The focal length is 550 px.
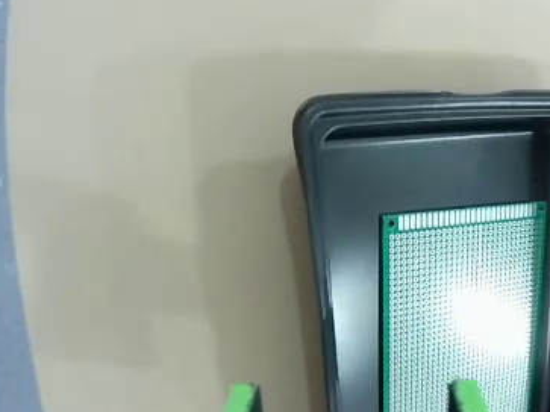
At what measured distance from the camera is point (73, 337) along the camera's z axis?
0.175 meters

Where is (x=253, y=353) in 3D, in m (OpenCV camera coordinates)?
(-0.009, 0.053, 0.194)

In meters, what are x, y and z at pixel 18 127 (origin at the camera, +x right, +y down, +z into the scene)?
(-0.083, -0.026, 0.162)

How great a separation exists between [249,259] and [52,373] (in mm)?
81

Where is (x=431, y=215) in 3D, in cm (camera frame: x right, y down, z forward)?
(5.9, 0.3, 20.2)

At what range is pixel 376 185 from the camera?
193 mm

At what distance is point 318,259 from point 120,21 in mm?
98

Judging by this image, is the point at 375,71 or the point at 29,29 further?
the point at 375,71

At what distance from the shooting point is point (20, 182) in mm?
164

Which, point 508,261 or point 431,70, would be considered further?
point 508,261

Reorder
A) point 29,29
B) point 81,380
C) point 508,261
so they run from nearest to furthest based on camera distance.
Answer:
point 29,29 < point 81,380 < point 508,261

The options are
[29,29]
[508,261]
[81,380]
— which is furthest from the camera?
[508,261]

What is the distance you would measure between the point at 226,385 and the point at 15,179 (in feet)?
0.339

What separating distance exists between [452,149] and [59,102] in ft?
0.462

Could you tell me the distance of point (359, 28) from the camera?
0.186m

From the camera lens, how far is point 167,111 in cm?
17.4

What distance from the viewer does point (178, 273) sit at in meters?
0.182

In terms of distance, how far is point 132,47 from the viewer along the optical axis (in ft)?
0.549

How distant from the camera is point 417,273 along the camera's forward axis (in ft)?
0.672

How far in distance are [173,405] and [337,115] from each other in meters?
0.118

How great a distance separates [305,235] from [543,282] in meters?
0.115

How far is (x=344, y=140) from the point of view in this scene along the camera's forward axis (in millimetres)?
186
